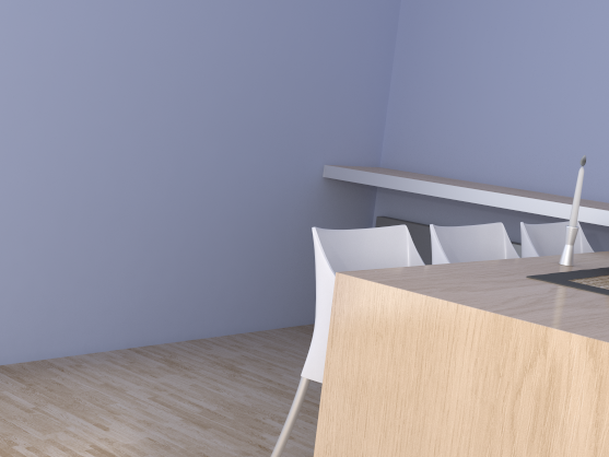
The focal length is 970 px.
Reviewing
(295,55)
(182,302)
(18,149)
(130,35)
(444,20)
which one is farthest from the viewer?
(444,20)

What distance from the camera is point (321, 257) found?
271cm

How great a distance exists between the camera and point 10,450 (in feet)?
9.47

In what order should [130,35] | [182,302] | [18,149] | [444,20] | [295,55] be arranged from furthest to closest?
[444,20]
[295,55]
[182,302]
[130,35]
[18,149]

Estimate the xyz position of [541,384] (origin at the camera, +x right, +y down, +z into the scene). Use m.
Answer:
(0.51, 0.33, 2.08)

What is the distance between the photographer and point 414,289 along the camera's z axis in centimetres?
235

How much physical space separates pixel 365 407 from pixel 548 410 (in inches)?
19.7

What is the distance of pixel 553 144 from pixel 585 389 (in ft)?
9.08

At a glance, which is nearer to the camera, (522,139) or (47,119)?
(47,119)

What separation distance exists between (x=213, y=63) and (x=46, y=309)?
4.29 feet

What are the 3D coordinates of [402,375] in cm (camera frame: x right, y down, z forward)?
(24, 35, 233)

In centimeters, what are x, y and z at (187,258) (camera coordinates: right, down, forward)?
(-53, 14, 438)

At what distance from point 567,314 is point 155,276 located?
2376 millimetres

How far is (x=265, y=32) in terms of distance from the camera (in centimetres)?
451

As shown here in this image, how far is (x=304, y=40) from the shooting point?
471 centimetres

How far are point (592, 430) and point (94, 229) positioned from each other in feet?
8.15

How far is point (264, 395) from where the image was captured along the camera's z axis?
12.3 ft

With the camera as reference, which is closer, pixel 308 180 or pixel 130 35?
pixel 130 35

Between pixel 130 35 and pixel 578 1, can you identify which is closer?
pixel 130 35

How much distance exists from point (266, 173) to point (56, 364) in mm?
1413

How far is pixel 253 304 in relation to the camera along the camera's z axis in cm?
475

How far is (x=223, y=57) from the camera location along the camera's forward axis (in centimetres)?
435

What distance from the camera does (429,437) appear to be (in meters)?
2.28
